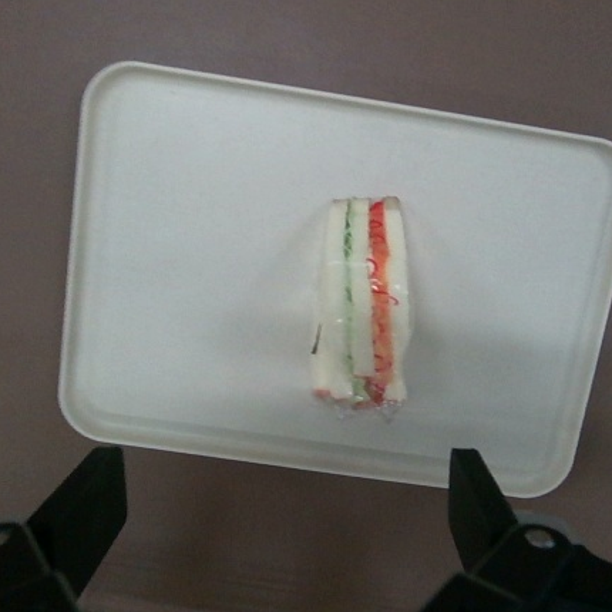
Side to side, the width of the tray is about 27 cm.
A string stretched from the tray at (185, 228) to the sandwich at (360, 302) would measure 14 cm.
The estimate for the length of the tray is 38 cm.
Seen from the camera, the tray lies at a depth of 38 cm.
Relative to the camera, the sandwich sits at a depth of 33 cm.
